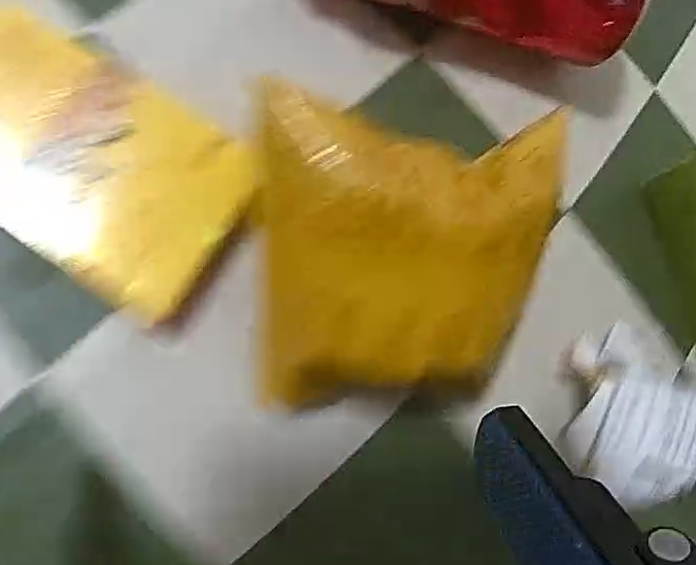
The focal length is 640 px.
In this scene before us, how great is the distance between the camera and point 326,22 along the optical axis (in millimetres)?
197

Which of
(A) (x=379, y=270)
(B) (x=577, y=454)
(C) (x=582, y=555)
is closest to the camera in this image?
(C) (x=582, y=555)

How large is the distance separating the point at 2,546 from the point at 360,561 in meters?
0.100

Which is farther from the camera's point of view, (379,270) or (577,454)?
(577,454)

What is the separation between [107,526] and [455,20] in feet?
0.600

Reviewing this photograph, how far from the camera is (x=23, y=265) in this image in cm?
15.8

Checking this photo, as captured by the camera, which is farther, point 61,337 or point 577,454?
point 577,454

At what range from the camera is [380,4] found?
0.203 m

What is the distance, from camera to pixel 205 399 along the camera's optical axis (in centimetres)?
16.6

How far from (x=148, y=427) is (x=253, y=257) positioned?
0.056 meters

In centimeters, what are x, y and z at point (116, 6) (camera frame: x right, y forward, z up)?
(-7.2, 17.8, 8.8)

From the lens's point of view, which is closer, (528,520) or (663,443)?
(528,520)

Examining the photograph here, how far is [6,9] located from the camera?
0.513ft

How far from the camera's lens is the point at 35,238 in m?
0.149

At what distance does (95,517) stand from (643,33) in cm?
27.2

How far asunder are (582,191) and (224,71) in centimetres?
12.8

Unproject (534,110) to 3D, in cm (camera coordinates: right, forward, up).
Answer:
(6.8, 21.2, 5.9)

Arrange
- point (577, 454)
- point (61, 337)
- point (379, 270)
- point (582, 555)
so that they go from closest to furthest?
point (582, 555) < point (379, 270) < point (61, 337) < point (577, 454)

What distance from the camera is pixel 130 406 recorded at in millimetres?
161

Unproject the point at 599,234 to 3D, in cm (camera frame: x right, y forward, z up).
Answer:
(8.9, 21.1, 1.5)

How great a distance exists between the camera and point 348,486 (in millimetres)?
173

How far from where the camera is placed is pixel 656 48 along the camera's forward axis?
0.782 ft

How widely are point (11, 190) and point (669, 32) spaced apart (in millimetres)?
269
